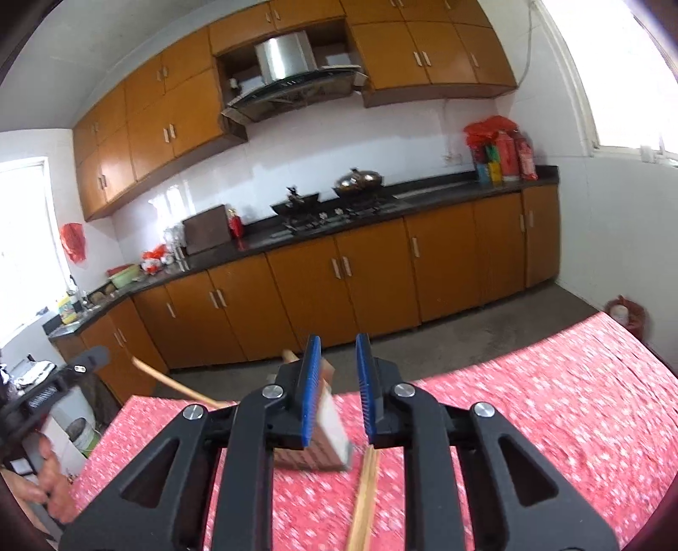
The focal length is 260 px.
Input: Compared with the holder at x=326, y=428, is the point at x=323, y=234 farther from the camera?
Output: yes
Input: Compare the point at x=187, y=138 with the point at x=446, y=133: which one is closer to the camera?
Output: point at x=187, y=138
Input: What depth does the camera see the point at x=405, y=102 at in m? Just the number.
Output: 1.53
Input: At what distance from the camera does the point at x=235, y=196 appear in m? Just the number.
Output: 1.74
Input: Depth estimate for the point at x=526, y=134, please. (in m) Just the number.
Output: 1.30
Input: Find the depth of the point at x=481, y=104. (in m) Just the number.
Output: 1.49
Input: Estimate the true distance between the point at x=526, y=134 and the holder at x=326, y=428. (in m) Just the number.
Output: 2.07
